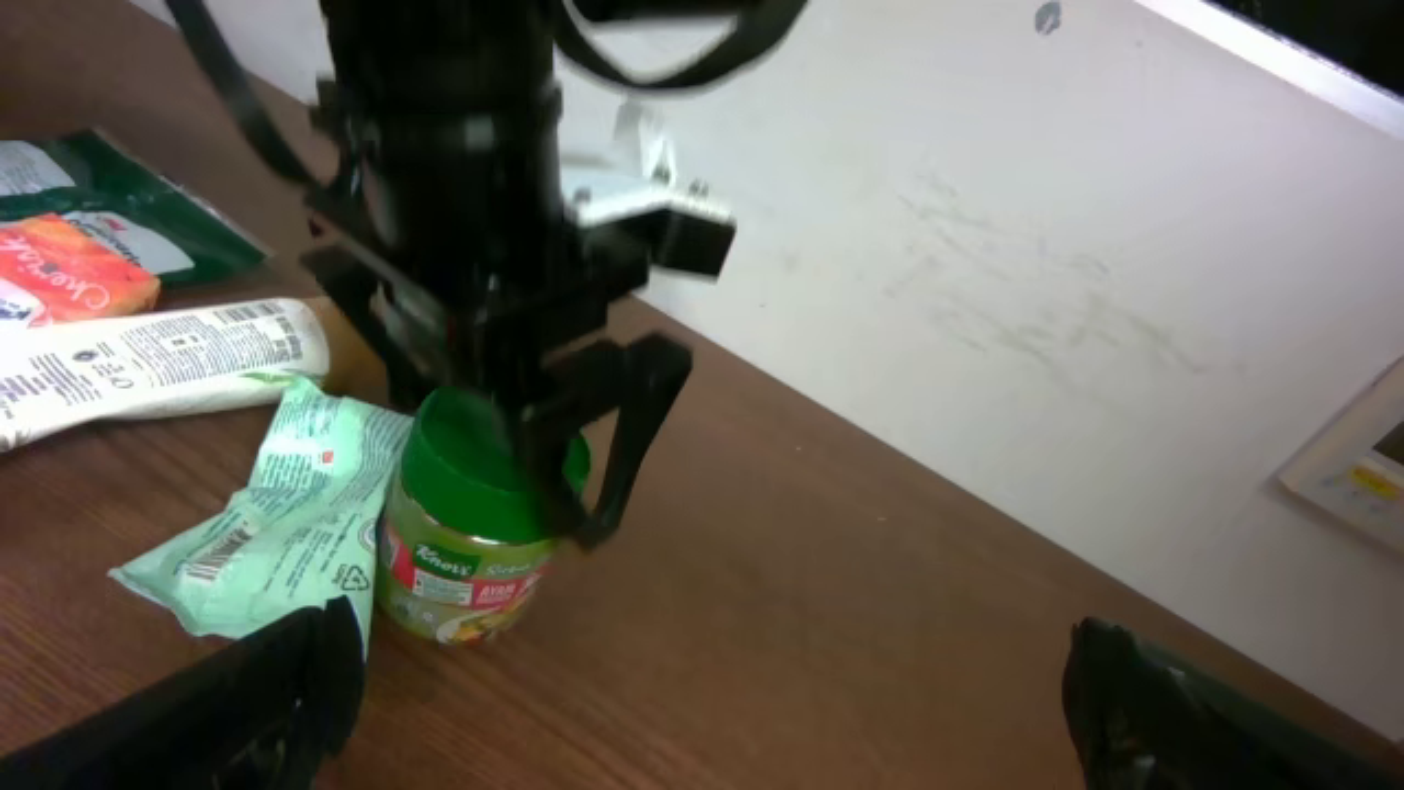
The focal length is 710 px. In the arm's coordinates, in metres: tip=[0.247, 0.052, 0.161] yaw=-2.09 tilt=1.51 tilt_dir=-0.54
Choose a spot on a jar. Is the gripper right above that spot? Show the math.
Jar: at (466, 538)
Spot straight below the gripper: below the image
Offset right in the image ≈ -0.036 m
Offset up in the image ≈ 0.122 m
Image right, in the arm's axes = (cos(yaw), sin(yaw)) = (cos(-2.09), sin(-2.09)) = (-0.496, -0.868)
Image up, in the arm's axes = (-sin(yaw), cos(yaw)) = (0.868, -0.496)
Move = offset right * image right + offset up * image up = -0.036 * (-0.496, -0.868) + 0.122 * (0.868, -0.496) = (0.124, -0.029) m
Goal = tip + move = (0.247, 0.052) + (0.124, -0.029) = (0.371, 0.023) m
Length of the move = sqrt(0.124^2 + (-0.029)^2) = 0.127 m
Lined up (within 0.02 m)? 0.127 >= 0.02, so no
